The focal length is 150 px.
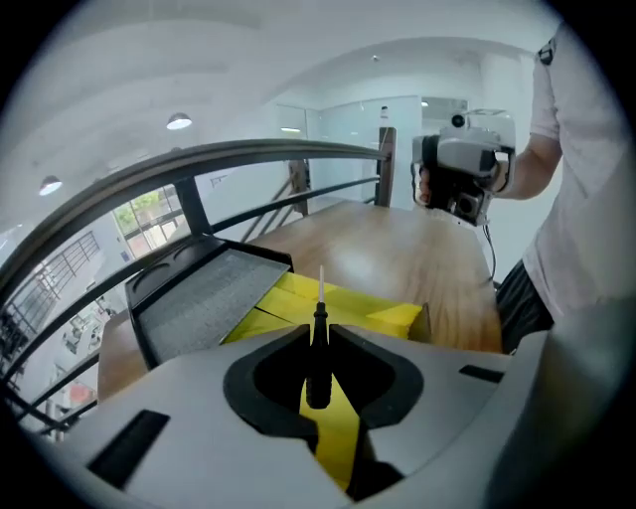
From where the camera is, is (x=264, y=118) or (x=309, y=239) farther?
(x=264, y=118)

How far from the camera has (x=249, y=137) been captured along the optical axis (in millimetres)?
3063

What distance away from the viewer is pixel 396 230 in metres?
0.41

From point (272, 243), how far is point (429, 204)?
334 mm

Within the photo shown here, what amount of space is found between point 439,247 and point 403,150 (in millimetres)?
1814

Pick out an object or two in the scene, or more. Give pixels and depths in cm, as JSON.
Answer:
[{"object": "small screwdriver", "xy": [318, 378], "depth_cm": 8.1}, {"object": "yellow box", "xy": [344, 299], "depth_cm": 18.4}, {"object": "dark railing", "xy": [259, 158], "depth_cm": 38.9}]

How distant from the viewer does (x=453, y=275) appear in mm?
232

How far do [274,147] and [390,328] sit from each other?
1.746ft

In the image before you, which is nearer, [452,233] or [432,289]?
[432,289]

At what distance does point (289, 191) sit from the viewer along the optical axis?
255.6 cm

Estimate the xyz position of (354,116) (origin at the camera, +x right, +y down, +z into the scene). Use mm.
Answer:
(915, -3476, 2946)

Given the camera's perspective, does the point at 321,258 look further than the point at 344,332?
Yes

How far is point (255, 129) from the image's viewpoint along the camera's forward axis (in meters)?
2.90

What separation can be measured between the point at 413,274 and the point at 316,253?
7.85 inches

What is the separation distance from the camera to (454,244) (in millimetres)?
330

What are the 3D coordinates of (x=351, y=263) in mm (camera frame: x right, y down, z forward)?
(65, 19, 288)

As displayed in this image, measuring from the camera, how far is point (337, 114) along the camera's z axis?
10.640 feet

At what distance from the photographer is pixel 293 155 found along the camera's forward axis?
0.48 meters
